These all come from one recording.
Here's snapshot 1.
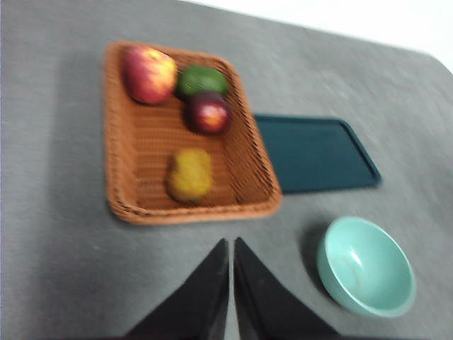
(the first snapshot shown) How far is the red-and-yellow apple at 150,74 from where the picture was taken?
~43.1 cm
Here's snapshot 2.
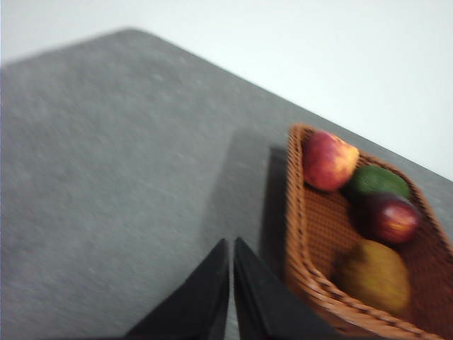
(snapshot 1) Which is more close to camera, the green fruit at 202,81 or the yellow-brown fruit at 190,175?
the yellow-brown fruit
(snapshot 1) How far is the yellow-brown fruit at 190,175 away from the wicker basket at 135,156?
~8.9 cm
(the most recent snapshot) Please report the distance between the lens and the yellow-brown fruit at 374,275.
~26.3 cm
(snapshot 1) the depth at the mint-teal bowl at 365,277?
~43.4 cm
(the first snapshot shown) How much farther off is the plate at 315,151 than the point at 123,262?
~21.9 cm
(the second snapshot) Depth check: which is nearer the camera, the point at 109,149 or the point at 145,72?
the point at 109,149
